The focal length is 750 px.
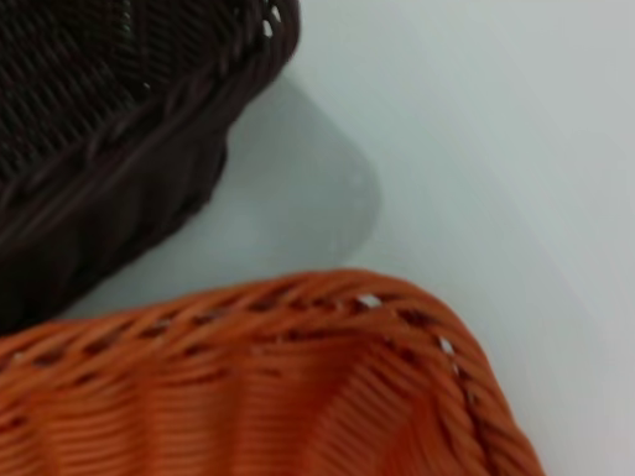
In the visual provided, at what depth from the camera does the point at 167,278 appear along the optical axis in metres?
0.284

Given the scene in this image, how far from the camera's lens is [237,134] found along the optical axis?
31.1cm

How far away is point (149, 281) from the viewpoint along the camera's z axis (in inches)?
11.13

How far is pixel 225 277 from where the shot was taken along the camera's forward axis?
0.285 metres

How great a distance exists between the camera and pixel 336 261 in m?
0.290

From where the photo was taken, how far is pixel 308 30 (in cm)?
33.5

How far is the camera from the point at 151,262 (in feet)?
0.938

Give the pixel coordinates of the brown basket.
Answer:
(78, 109)

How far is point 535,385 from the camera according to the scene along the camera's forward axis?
27.5cm
